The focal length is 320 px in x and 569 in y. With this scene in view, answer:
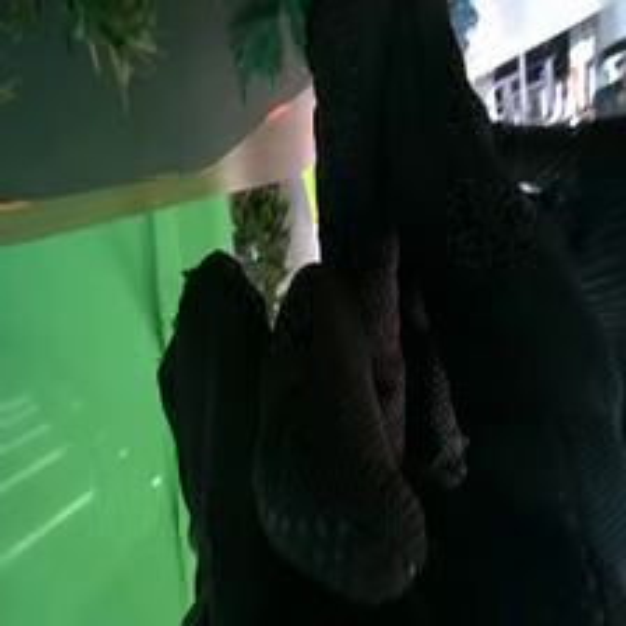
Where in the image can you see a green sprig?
(258,230)

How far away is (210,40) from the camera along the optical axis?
0.370 feet

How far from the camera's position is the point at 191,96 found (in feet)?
0.466

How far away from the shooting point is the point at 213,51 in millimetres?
120

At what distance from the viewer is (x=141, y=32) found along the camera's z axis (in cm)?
9.1

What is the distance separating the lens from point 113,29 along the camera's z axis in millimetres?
84

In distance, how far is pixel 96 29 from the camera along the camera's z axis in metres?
0.081

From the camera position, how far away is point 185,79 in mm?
129

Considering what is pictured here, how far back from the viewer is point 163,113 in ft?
0.489
